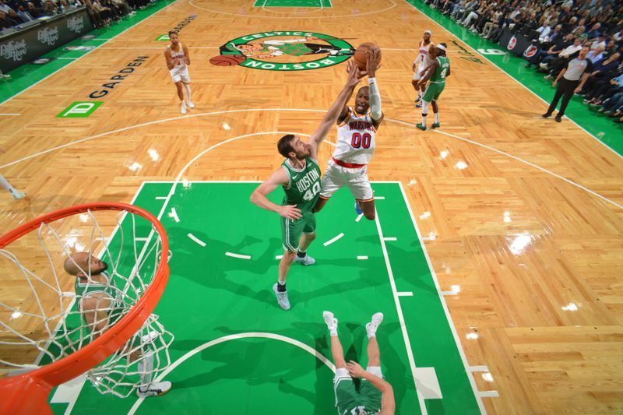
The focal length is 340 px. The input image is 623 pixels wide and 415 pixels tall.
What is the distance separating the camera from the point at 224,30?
1555cm

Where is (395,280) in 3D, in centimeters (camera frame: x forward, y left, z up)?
(476, -117, -102)

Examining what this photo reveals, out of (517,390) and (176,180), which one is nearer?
(517,390)

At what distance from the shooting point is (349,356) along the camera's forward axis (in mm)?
3891

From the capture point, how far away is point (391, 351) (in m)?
3.95

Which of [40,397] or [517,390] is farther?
[517,390]

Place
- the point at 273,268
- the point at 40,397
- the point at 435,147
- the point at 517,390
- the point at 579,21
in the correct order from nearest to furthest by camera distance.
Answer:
the point at 40,397
the point at 517,390
the point at 273,268
the point at 435,147
the point at 579,21

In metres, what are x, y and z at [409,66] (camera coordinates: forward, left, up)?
(11.95, -3.40, 4.91)

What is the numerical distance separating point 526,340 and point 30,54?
16116 mm

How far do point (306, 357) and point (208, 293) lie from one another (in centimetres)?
159

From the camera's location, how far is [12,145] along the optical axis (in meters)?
7.49

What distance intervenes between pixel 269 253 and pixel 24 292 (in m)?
3.27

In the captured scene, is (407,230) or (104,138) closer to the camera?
(407,230)

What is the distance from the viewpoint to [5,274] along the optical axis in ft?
15.8

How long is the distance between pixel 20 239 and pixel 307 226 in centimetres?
474

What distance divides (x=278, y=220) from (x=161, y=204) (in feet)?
6.85

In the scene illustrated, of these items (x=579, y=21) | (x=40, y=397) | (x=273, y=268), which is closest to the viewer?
(x=40, y=397)

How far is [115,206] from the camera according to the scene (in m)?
3.17

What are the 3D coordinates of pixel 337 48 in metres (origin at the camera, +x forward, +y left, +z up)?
(13.42, -1.02, 6.22)

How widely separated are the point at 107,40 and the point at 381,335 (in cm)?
1593

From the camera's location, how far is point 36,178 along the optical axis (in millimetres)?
6551

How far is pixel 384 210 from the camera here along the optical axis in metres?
5.92

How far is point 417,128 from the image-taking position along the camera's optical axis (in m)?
8.38
